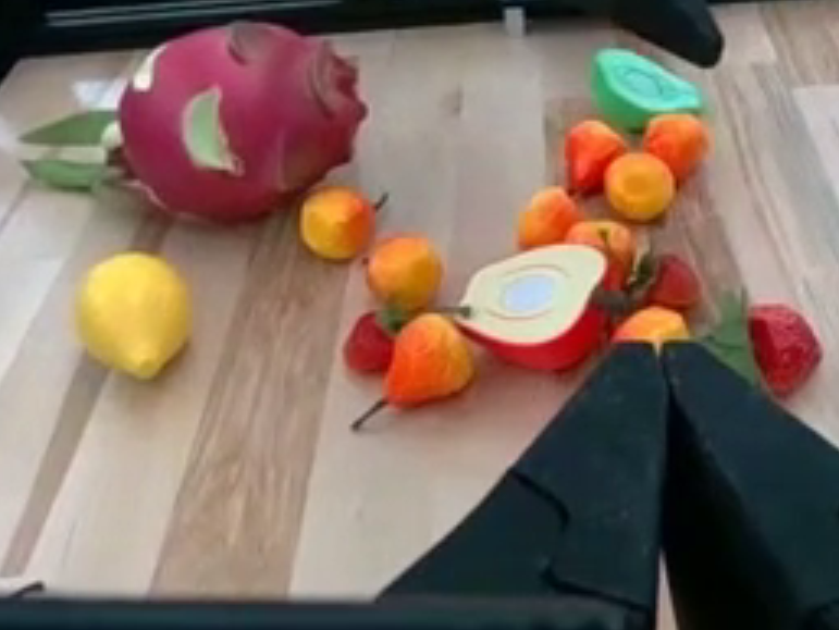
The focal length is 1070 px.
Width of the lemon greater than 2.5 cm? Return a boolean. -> True
